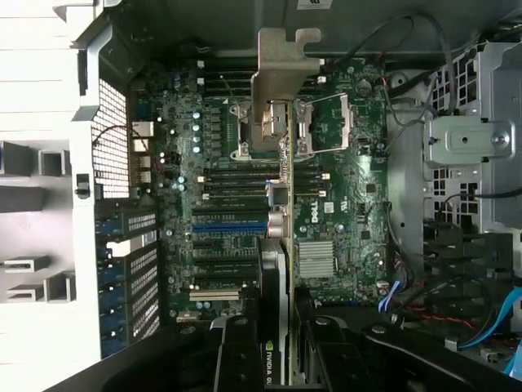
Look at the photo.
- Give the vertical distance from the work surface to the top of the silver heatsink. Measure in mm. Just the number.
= 20
